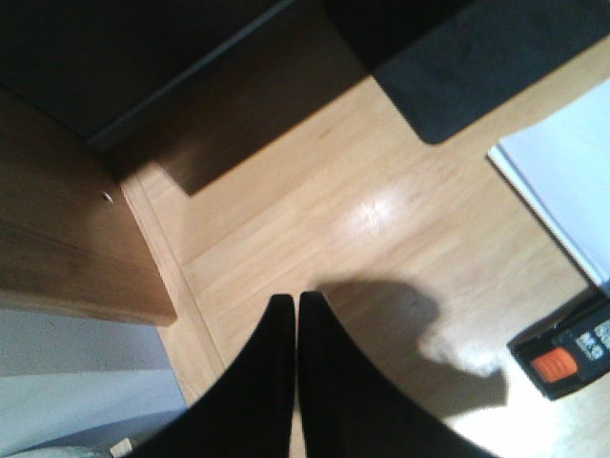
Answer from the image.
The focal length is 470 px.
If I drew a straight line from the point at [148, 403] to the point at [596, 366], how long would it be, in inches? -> 17.0 in
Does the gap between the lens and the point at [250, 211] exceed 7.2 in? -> Yes
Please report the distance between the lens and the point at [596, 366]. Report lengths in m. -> 0.252 m
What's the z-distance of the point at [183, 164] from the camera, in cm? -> 44.2 cm
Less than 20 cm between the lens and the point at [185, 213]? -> No
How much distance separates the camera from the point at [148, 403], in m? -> 0.516 m
